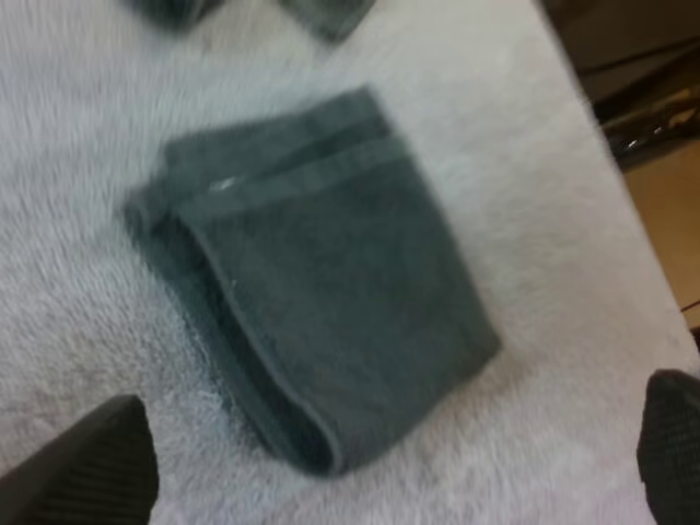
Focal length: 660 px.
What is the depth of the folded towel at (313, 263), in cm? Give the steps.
Real size ≈ 16.0 cm
Edges: (230, 127), (413, 426)
Size in pixels = √((413 − 230)² + (426 − 127)²) = 351 px
Depth = focal length × real size ÷ size in pixels = 660 × 16.0 ÷ 351 = 30.1 cm
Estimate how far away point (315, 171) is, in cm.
32.1
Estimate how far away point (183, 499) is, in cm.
23.3
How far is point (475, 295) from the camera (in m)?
0.365
